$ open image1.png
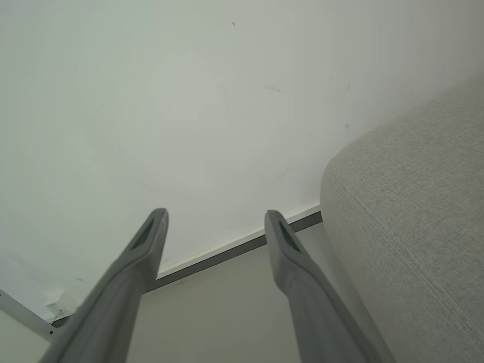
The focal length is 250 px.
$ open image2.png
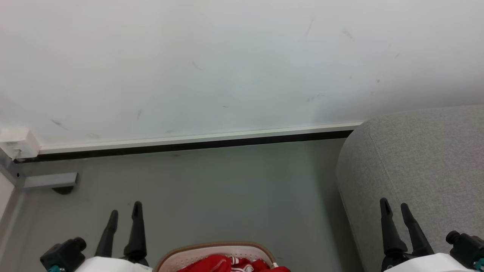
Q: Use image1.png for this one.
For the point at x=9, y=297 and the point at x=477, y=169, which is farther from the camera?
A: The point at x=9, y=297
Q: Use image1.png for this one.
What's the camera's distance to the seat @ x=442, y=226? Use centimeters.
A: 23.6 centimeters
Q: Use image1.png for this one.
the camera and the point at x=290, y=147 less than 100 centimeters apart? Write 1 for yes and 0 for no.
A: 1
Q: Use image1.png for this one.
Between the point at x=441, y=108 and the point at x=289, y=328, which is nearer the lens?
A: The point at x=441, y=108
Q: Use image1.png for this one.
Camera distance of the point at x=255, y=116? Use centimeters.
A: 63.4 centimeters
